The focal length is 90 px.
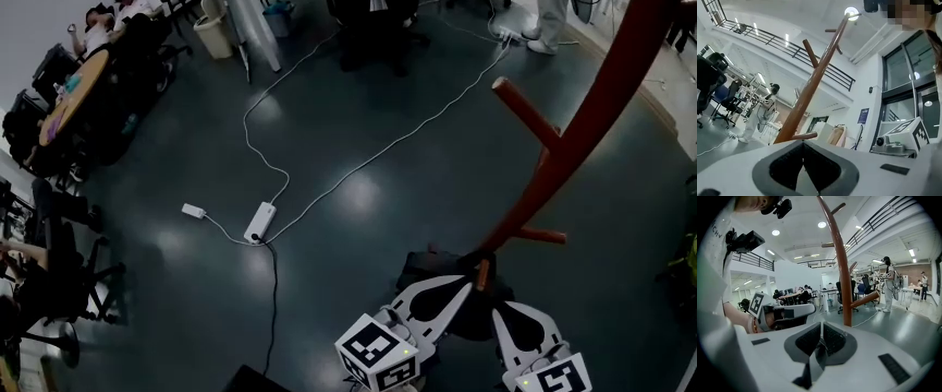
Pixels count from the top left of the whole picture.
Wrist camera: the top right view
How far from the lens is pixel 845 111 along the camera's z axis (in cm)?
339.6

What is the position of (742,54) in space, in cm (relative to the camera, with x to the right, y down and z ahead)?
(-372.0, -222.7, 304.2)

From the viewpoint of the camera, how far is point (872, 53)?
3.410 m

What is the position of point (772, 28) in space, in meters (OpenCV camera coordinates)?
(-2.690, -4.353, 4.053)

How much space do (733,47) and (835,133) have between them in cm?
488.0

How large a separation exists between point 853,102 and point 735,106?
3.665 m

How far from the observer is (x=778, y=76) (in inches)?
163.15

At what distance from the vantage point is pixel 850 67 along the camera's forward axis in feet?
13.427

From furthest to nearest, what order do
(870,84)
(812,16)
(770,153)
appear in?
(812,16) > (870,84) > (770,153)

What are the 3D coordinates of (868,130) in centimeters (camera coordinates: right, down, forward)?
(118.2, 76.5, 196.8)

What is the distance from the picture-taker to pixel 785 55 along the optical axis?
2727 mm

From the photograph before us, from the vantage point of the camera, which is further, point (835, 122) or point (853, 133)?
point (835, 122)

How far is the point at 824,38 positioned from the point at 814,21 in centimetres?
96.7

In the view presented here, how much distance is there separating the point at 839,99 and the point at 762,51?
329.4 cm

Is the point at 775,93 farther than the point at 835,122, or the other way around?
the point at 835,122

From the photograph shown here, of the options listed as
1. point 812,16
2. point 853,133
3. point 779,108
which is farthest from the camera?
point 779,108

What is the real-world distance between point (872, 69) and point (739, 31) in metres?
6.068

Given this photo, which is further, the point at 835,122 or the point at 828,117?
the point at 828,117

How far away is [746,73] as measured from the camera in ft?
7.377

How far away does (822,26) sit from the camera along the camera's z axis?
11.623ft

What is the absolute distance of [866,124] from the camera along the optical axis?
2124 millimetres

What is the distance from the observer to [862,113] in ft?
8.138

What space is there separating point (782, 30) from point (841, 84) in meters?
4.603
